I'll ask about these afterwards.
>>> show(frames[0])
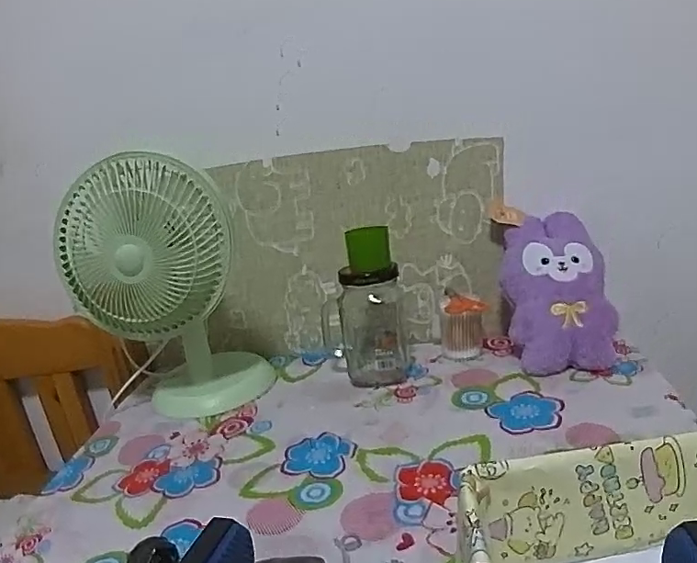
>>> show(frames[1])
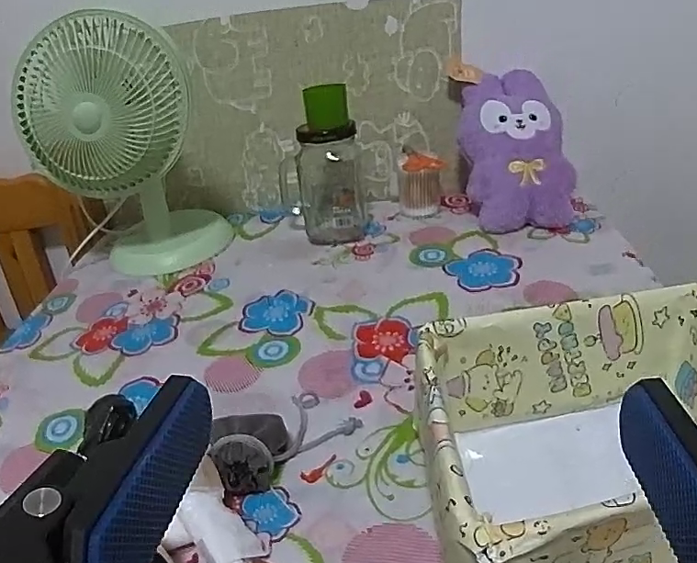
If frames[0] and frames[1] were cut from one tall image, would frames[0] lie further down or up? up
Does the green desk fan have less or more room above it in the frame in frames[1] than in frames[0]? less
